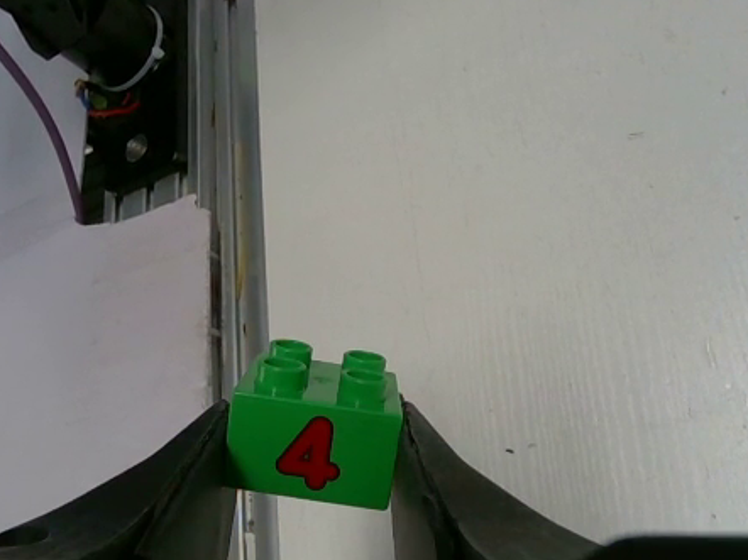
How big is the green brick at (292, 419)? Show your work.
True size ≈ 3.1 cm
Edge pixels: (230, 410), (397, 435)
Apparent size = sqrt((397 - 230)^2 + (435 - 410)^2) = 169 px
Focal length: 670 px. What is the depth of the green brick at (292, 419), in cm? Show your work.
Distance = focal length * true size / apparent size = 670 * 3.1 / 169 = 12.3 cm
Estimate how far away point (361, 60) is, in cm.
38.6
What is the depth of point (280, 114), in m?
0.409
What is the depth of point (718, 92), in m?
0.279
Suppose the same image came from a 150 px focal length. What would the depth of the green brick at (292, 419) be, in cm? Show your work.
Distance = focal length * true size / apparent size = 150 * 3.1 / 169 = 2.8 cm
